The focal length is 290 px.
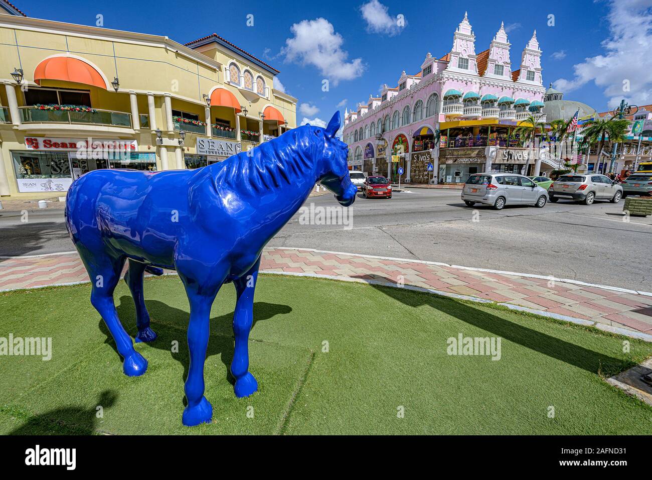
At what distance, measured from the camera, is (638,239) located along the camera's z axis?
299 inches

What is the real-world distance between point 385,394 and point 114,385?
2119 millimetres

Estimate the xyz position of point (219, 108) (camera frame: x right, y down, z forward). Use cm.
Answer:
(-827, -1018, 2227)

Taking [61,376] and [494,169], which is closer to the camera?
[61,376]

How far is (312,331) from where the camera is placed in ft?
10.1

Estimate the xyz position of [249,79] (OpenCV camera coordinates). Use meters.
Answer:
(-6.34, -13.32, 23.78)

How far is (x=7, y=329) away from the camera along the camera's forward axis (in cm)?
307

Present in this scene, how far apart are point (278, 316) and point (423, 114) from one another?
130 feet

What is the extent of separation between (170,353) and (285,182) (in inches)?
81.4

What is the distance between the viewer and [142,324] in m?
2.83

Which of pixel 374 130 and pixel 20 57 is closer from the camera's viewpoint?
pixel 20 57

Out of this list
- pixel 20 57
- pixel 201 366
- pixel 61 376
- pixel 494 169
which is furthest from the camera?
pixel 494 169

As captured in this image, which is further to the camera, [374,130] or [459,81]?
[374,130]

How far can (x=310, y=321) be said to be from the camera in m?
3.29

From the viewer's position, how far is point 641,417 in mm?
1958

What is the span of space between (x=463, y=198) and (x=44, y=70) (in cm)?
2193

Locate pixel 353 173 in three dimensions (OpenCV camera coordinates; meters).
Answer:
(2.24, -5.32, 23.12)

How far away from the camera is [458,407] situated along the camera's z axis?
2.07 metres

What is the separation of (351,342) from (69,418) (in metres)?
2.21

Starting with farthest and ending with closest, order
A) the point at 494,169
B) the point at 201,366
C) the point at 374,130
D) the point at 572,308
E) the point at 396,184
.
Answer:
the point at 374,130
the point at 396,184
the point at 494,169
the point at 572,308
the point at 201,366

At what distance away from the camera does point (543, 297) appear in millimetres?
3945

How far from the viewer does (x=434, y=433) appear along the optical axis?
188 centimetres

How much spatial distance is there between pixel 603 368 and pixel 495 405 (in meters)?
1.22
